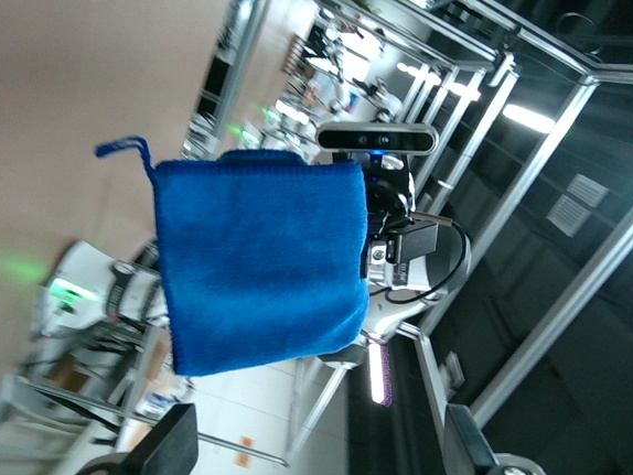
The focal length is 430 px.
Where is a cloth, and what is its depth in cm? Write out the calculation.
Pixel: (260, 228)
Endpoints: (227, 153), (264, 363)
Span in pixels = √((264 - 227)² + (363 - 153)²) = 213 px
Real span ≈ 12.3 cm
Distance = focal length × real span / span in pixels = 430 × 12.3 / 213 = 24.8 cm
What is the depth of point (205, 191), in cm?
22.5
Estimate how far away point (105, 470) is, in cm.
10.9
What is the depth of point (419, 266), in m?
0.415
